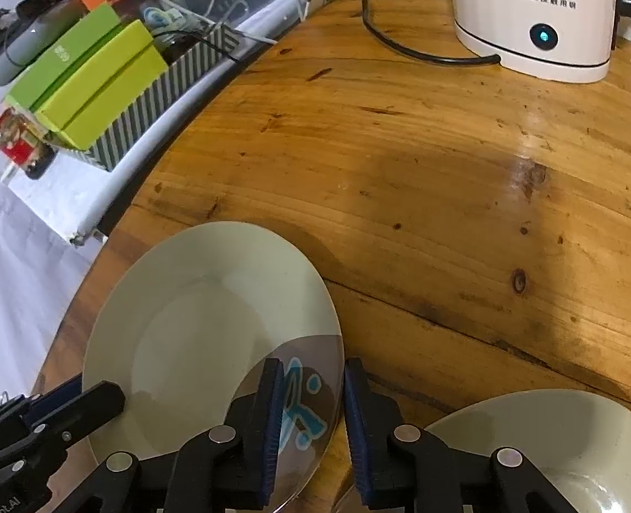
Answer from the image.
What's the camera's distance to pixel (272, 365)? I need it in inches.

4.3

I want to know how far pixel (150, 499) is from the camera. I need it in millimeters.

58

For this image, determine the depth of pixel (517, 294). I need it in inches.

4.9

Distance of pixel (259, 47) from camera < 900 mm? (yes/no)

Yes.

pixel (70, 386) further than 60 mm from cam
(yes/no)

Yes.

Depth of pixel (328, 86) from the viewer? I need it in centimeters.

23.7

